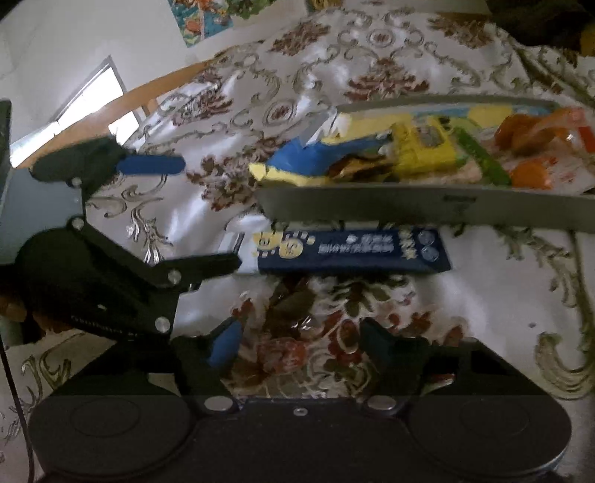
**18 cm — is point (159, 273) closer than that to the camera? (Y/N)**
Y.

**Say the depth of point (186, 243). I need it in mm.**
233 mm.

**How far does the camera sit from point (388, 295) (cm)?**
16.8 cm.

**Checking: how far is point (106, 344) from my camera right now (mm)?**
158 mm.

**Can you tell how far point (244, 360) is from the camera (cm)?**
15.0 cm.

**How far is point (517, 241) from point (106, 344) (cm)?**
30.3 cm.

